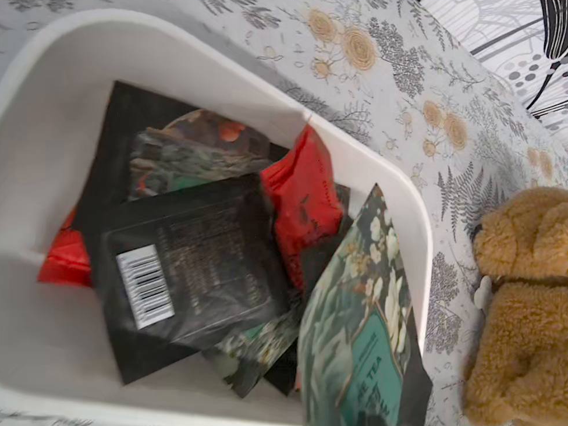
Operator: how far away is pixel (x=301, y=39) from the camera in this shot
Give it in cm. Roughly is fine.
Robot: 33 cm
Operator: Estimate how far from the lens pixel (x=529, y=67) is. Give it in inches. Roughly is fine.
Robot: 18 in
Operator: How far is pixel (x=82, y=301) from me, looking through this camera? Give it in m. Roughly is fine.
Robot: 0.21 m
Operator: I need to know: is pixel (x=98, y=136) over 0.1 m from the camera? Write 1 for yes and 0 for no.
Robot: 1
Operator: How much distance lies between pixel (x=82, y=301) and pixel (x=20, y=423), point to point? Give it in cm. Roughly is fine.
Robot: 6 cm
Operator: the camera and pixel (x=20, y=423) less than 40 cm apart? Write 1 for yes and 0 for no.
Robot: 1
